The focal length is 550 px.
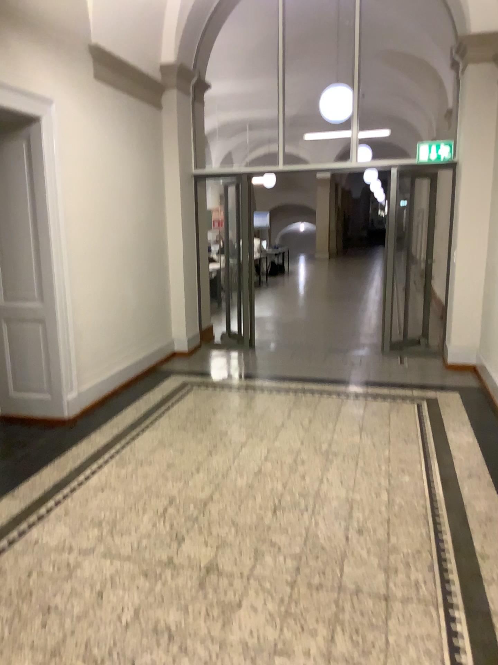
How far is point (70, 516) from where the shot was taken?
2.91 metres

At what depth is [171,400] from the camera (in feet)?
15.5

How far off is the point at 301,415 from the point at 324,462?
0.82 metres

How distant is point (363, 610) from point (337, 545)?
17.5 inches

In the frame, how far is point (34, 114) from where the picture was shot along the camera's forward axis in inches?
156

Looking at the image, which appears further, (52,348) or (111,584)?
(52,348)

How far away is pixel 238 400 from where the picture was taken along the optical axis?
4672 millimetres

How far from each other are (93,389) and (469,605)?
3435mm

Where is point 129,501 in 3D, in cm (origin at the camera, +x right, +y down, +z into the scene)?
(-66, 98, 306)

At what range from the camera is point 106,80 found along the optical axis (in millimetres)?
4922

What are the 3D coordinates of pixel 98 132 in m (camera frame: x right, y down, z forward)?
(-1.31, -1.68, 4.81)

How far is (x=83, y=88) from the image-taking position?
179 inches

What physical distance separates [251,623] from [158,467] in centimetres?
147

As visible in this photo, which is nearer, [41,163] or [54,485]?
[54,485]

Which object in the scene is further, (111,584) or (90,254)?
(90,254)

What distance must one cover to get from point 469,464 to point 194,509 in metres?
1.76

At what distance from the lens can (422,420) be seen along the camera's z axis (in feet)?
13.7

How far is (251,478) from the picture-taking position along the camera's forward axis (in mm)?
3328

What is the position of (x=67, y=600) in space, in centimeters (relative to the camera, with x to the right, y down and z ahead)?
(-75, 114, 228)

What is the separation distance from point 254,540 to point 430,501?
3.37ft

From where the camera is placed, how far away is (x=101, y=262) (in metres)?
4.93

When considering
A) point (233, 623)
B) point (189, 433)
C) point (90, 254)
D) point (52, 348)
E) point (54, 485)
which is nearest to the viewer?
point (233, 623)

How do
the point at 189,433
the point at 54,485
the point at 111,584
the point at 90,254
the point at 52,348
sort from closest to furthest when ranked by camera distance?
1. the point at 111,584
2. the point at 54,485
3. the point at 189,433
4. the point at 52,348
5. the point at 90,254
